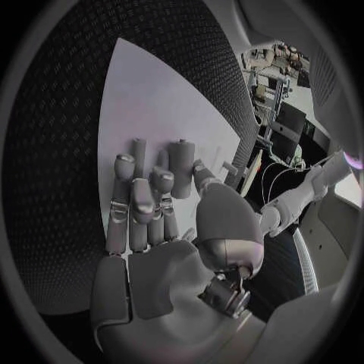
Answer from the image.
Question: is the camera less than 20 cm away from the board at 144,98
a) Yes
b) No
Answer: a) Yes

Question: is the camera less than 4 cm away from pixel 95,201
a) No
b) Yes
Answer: a) No

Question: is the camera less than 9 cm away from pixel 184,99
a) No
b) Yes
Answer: a) No

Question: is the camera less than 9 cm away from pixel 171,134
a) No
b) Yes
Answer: a) No

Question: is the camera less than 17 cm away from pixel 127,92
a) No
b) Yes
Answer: b) Yes

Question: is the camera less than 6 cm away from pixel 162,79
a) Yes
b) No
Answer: b) No

